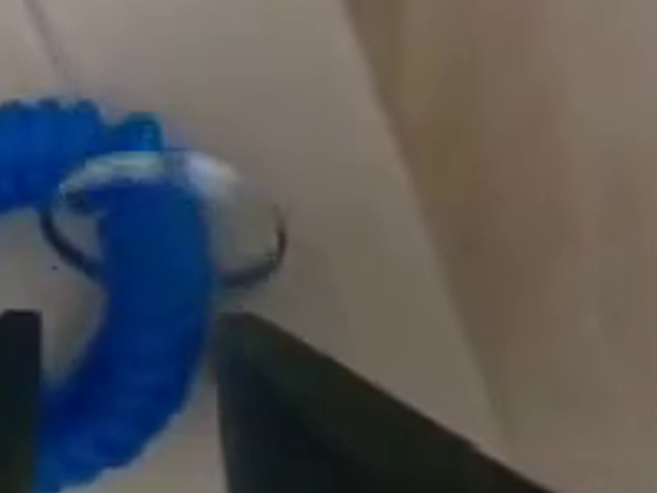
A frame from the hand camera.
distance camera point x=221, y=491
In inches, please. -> Approximately 4.6 inches
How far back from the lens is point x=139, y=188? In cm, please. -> Approximately 10.6 centimeters
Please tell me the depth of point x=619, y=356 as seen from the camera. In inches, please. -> Approximately 4.4 inches
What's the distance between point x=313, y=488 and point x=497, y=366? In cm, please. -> Approximately 3.4 centimeters
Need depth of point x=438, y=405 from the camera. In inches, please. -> Approximately 4.5 inches
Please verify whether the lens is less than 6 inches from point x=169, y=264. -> Yep
